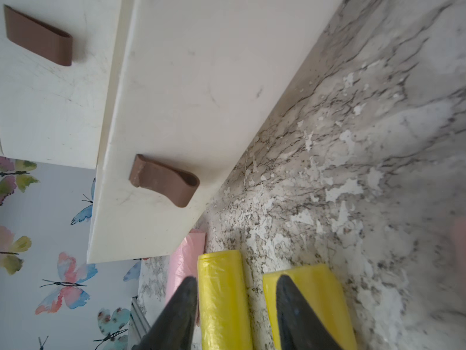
1. I need to point straight at the yellow roll at [224, 307]. How much left/right, how much up/down? Give it in centimeters.
left: 0.7 centimeters, down: 10.5 centimeters
2. In the photo, does the pink roll at [183, 264] appear to the left of the hand? Return a boolean.
true
3. The yellow roll at [224, 307]: how far in front of the fingers, along the direction the hand points? Give it in centimeters.
5.6 centimeters
4. how much further forward from the fingertips to the pink roll at [183, 264]
Give it in centimeters.
13.4 centimeters
